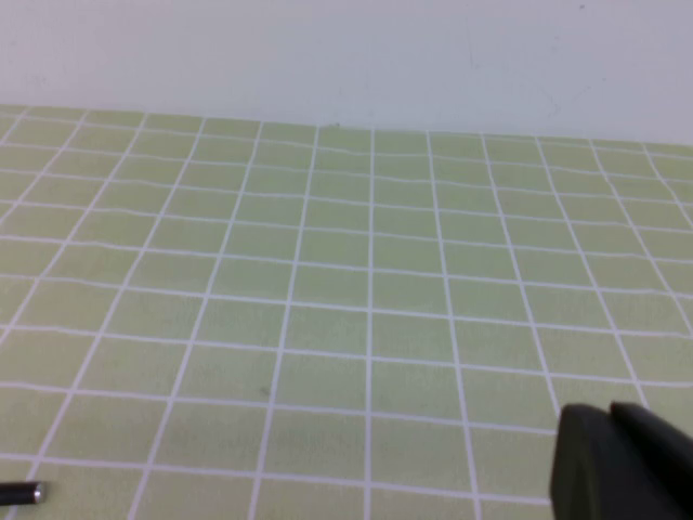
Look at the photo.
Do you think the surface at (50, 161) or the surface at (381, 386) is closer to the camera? the surface at (381, 386)
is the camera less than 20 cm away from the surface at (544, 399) no
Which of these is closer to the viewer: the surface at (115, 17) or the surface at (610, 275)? the surface at (610, 275)
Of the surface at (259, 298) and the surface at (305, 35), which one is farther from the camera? the surface at (305, 35)
